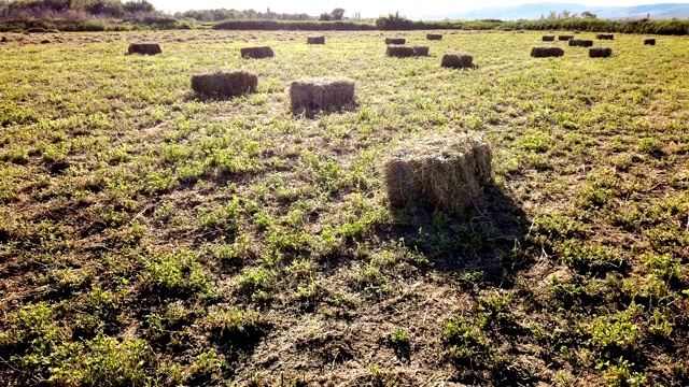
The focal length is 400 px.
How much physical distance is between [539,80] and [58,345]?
16.1m

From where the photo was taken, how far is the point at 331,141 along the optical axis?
9.30 metres

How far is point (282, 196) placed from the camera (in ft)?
22.5

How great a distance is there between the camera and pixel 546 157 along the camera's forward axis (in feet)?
27.1

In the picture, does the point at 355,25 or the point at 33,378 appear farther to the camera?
the point at 355,25

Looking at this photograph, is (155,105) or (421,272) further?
(155,105)

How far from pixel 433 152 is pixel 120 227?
4.93 meters

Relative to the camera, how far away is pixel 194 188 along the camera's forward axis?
7.19 m

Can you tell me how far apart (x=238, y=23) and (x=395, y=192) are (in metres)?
50.3

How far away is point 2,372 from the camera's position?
3.69 metres

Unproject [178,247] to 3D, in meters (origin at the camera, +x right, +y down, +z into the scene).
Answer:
(-2.33, 0.76, 5.57)

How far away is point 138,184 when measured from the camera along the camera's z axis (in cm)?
721

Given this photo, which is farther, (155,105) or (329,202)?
(155,105)

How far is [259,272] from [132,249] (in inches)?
76.0

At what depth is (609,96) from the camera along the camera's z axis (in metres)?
12.4

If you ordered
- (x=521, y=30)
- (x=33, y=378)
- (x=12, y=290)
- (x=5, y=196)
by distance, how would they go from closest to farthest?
(x=33, y=378) → (x=12, y=290) → (x=5, y=196) → (x=521, y=30)

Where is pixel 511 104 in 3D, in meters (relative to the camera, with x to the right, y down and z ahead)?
(5.10, -2.70, 12.08)

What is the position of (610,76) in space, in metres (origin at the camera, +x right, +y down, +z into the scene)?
(10.23, -4.48, 15.23)

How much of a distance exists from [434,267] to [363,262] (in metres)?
0.92

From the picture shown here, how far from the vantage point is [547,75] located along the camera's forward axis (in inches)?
615

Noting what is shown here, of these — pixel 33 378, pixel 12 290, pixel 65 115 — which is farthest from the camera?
pixel 65 115

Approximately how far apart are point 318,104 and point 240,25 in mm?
43673

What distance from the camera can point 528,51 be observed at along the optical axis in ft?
79.0
